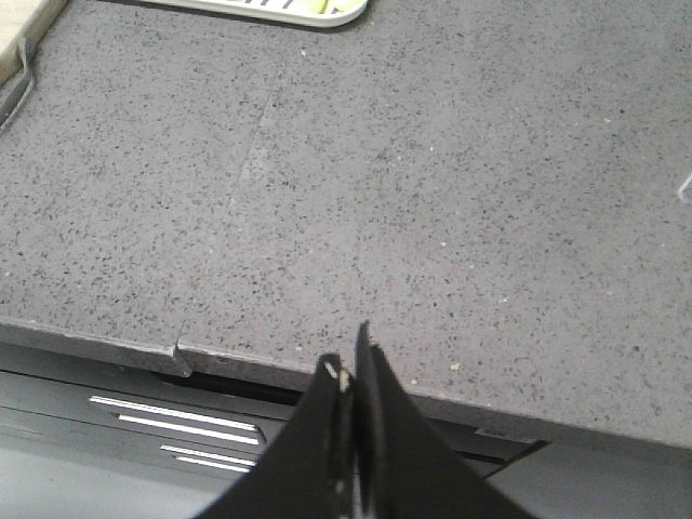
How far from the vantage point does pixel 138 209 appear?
12.24 inches

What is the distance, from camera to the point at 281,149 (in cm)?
33.6

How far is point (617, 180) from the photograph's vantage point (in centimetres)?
32.9

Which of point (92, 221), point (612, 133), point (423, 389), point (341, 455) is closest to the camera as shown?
point (341, 455)

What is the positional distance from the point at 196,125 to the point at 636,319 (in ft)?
0.924

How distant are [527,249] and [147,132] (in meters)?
0.244

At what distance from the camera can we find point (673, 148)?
0.343 meters

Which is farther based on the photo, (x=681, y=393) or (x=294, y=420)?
(x=681, y=393)

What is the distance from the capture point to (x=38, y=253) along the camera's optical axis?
294mm

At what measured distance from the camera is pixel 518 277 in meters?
0.293

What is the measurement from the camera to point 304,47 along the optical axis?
1.265 ft

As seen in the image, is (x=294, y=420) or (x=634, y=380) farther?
(x=634, y=380)

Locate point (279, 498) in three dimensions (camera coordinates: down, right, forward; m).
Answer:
(0.030, -0.008, 0.065)

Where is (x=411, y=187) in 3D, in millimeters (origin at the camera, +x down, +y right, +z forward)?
(-36, 42, 324)

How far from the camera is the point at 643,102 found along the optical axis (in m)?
0.365

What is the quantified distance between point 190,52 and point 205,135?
0.080 meters

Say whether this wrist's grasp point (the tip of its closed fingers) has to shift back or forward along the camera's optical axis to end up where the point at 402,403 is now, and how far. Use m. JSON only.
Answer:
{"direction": "back", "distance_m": 0.027}

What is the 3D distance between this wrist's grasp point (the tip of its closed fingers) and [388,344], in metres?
0.158

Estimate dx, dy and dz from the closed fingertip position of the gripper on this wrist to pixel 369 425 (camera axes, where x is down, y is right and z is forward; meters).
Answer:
(-0.004, 0.001, -0.032)

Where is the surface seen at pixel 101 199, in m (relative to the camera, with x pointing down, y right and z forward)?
(-0.028, -0.142, 0.314)

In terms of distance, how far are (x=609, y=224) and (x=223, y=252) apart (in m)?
0.223

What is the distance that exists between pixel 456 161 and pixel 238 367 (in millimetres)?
181

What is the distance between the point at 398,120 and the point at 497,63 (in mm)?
93

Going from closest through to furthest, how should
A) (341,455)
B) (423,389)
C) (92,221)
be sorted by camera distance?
(341,455) → (423,389) → (92,221)

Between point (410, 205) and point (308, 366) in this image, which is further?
point (410, 205)

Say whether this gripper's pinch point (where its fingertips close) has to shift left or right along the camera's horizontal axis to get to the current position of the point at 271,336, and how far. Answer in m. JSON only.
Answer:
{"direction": "left", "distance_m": 0.039}

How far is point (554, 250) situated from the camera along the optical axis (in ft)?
0.993
